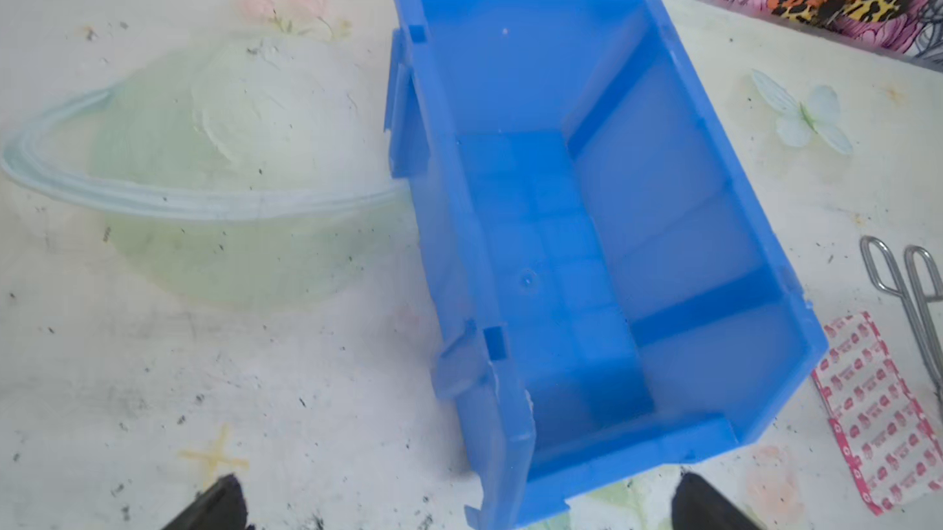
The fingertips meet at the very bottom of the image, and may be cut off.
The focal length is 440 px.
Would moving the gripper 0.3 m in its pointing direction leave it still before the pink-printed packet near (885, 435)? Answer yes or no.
No.
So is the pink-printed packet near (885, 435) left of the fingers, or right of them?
Right.
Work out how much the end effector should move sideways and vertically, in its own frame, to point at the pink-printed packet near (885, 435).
Right: 0.304 m / down: 0.158 m.
